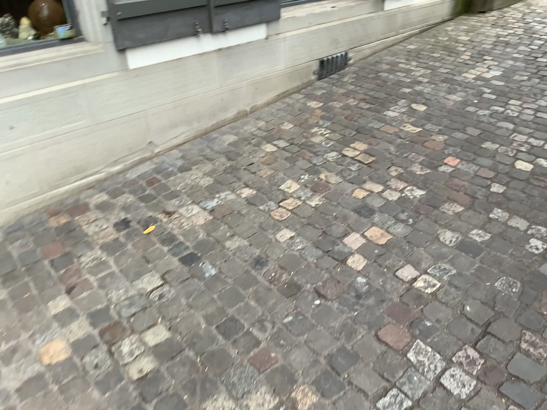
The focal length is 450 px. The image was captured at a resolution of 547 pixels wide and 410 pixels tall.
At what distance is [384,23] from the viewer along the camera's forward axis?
402cm

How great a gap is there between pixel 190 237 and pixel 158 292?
14.3 inches

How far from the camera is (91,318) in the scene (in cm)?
174

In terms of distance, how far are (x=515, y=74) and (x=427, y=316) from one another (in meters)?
2.80

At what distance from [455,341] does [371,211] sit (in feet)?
2.63

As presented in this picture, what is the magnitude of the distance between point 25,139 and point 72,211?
0.42m

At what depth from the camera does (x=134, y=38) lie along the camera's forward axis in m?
2.41

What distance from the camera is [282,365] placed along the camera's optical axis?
1528 mm

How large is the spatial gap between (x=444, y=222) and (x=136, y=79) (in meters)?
1.80

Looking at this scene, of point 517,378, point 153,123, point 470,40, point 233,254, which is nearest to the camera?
point 517,378

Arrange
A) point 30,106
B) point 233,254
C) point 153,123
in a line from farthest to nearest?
point 153,123, point 30,106, point 233,254

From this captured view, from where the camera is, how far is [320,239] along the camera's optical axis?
2.07 metres

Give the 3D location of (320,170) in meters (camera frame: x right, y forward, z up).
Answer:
(0.29, 2.55, 0.19)

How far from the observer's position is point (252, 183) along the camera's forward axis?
249cm

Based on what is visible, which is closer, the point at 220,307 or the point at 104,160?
the point at 220,307

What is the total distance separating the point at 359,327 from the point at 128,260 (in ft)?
3.41

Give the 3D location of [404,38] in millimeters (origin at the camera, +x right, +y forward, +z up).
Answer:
(1317, 4414, 1629)

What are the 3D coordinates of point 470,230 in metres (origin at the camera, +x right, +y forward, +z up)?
(0.92, 2.06, -0.12)

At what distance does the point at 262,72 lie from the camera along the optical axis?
3.20 meters

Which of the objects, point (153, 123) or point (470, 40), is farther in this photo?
point (470, 40)

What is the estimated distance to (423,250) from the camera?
6.46 feet

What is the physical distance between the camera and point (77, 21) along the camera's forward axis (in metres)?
2.41

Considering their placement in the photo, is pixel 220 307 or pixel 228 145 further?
pixel 228 145
